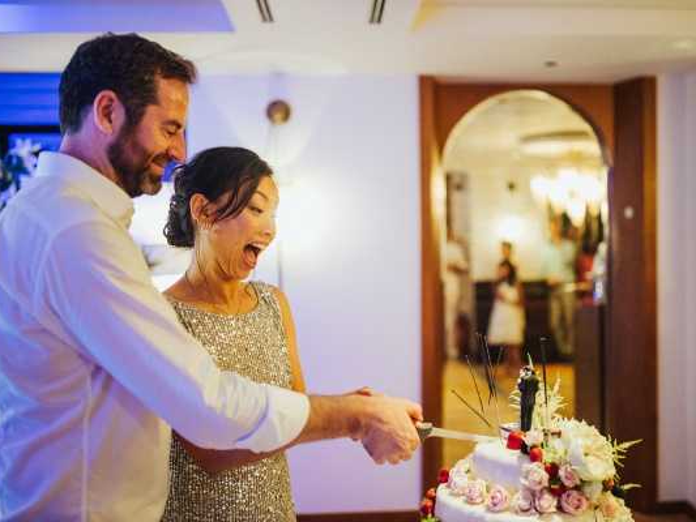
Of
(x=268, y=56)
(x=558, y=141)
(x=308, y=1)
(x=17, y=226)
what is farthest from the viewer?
(x=558, y=141)

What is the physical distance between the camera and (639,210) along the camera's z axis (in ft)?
13.9

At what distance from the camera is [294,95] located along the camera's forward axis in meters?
4.08

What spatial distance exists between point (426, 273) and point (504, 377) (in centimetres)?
460

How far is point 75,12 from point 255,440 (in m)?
2.95

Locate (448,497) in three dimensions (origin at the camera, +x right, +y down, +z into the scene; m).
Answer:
(0.27, 0.63, 1.85)

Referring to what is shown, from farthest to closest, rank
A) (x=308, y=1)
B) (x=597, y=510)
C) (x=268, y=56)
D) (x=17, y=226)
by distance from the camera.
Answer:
(x=268, y=56) > (x=308, y=1) > (x=597, y=510) > (x=17, y=226)

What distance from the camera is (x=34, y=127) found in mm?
4226

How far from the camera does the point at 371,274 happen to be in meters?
4.14

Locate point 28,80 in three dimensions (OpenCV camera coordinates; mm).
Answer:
(-1878, -1062, 4144)

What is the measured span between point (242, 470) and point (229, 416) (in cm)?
60

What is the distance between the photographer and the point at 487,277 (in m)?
10.5

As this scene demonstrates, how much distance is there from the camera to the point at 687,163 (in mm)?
4160

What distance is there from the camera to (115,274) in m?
1.01

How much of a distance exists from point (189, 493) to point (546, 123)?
703 centimetres

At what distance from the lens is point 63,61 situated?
388 cm

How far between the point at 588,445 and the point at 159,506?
3.20 feet

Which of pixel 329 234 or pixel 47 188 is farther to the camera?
pixel 329 234

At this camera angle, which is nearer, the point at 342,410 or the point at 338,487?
the point at 342,410

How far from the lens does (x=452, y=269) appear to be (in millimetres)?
9918

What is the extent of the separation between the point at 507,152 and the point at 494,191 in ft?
3.27

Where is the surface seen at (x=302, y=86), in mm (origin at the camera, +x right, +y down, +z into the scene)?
(-265, -1012, 4074)

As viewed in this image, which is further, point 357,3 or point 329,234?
point 329,234
